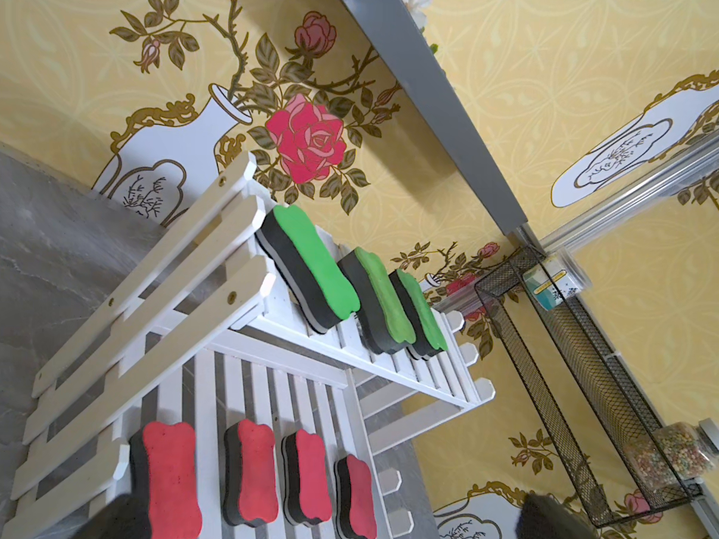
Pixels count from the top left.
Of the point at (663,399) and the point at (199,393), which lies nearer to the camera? the point at (199,393)
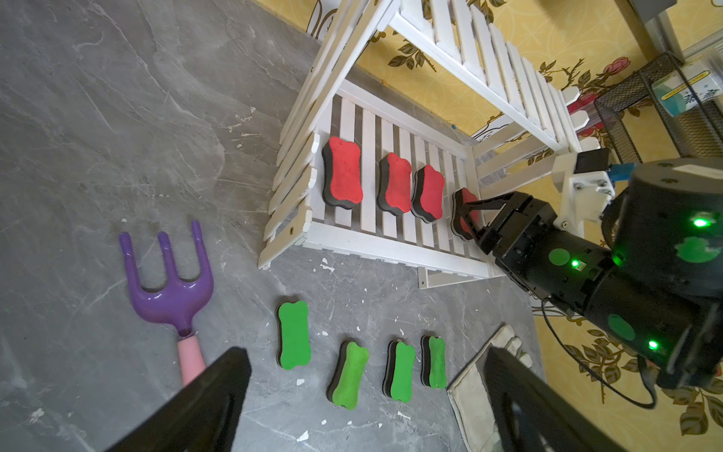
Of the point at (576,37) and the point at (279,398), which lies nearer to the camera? the point at (279,398)
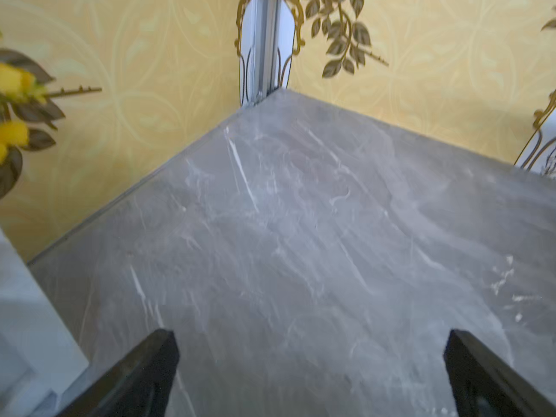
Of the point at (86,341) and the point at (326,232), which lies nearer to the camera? the point at (86,341)
